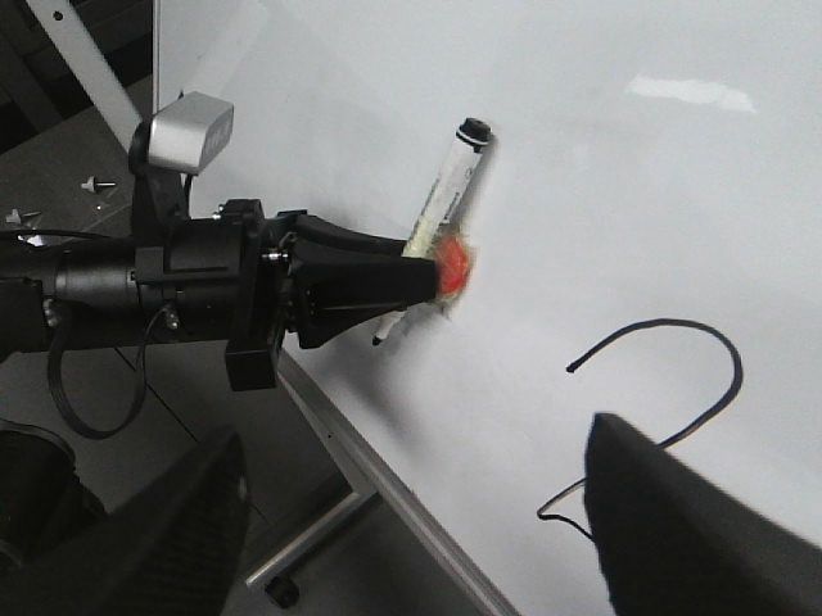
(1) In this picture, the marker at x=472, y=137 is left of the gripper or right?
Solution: right
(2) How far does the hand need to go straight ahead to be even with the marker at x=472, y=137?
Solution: 188 mm
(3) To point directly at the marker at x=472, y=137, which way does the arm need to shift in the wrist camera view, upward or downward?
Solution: up
